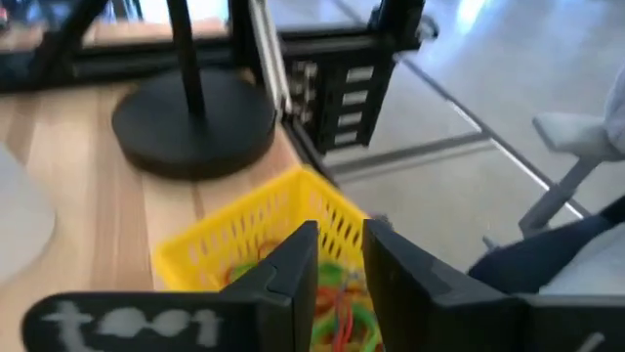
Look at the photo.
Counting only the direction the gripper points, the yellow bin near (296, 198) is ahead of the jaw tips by 11.8 cm.
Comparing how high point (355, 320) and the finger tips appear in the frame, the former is lower.
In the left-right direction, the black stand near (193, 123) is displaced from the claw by 12.5 cm to the left.
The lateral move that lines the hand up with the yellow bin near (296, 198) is 2.4 cm to the left.
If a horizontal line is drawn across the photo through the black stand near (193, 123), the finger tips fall below it.
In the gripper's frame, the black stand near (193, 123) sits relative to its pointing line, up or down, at 0.3 cm up.
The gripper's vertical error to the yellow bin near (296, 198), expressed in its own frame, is 3.8 cm down.
